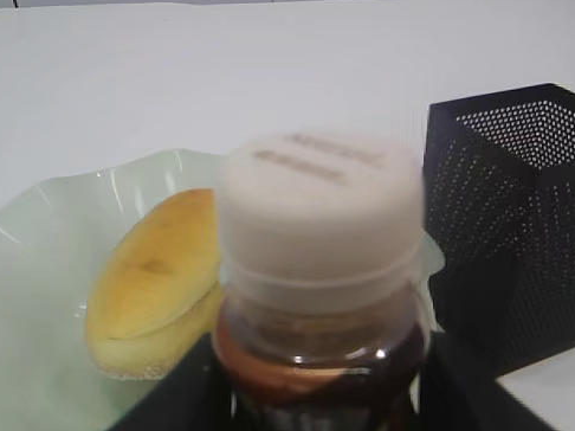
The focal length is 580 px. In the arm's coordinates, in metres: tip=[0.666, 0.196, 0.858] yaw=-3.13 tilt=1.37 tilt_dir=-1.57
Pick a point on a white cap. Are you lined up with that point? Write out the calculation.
White cap: pixel (321, 210)
Going straight down, the gripper lands at: (326, 377)
Gap right in the picture: about -0.003 m
Gap up in the picture: about -0.012 m (measured parallel to the ground, though from here the point appears above the landing spot)
Picture right, in the arm's axes = (cos(yaw), sin(yaw)) = (cos(-3.13), sin(-3.13)) = (-1.000, -0.012)
Picture up, in the arm's axes = (-sin(yaw), cos(yaw)) = (0.012, -1.000)
Move = gap right * picture right + gap up * picture up = -0.003 * (-1.000, -0.012) + (-0.012) * (0.012, -1.000) = (0.003, 0.012) m
Goal = tip + move = (0.666, 0.196) + (0.003, 0.012) = (0.669, 0.208) m
Length of the move = sqrt(0.003^2 + 0.012^2) = 0.012 m
Lined up (within 0.02 m)? 0.012 < 0.02, so yes
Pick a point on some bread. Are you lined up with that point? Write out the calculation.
Bread: pixel (155, 296)
Going straight down, the gripper lands at: (326, 377)
Gap right in the picture: about -0.061 m
Gap up in the picture: about 0.086 m
Picture right, in the arm's axes = (cos(yaw), sin(yaw)) = (cos(-3.13), sin(-3.13)) = (-1.000, -0.012)
Picture up, in the arm's axes = (-sin(yaw), cos(yaw)) = (0.012, -1.000)
Move = gap right * picture right + gap up * picture up = -0.061 * (-1.000, -0.012) + 0.086 * (0.012, -1.000) = (0.062, -0.085) m
Goal = tip + move = (0.666, 0.196) + (0.062, -0.085) = (0.728, 0.111) m
Length of the move = sqrt(0.062^2 + (-0.085)^2) = 0.105 m
Lined up (within 0.02 m)? 0.105 >= 0.02, so no
